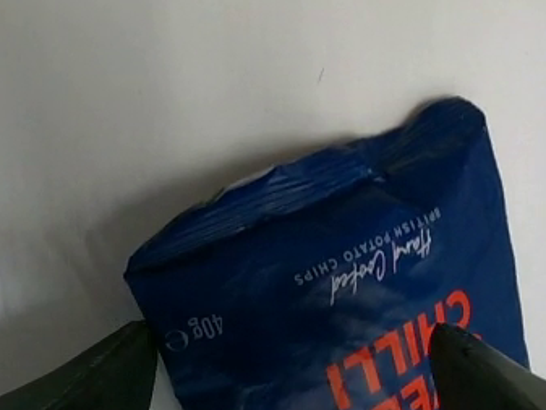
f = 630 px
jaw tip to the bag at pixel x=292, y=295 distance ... 1.2 centimeters.
